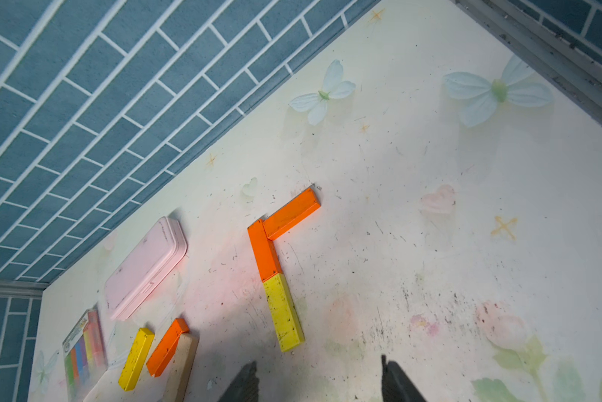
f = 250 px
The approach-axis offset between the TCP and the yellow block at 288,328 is 17.0 cm.
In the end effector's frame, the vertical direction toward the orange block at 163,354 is down.
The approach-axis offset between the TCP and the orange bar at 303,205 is 27.4 cm.
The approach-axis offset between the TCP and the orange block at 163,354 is 22.0 cm.
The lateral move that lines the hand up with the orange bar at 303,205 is 1.6 cm left.
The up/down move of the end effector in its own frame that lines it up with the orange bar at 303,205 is 4.6 cm down.
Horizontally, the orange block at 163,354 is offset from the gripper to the left.
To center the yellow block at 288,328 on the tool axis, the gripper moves 3.3 cm left and 16.0 cm down.
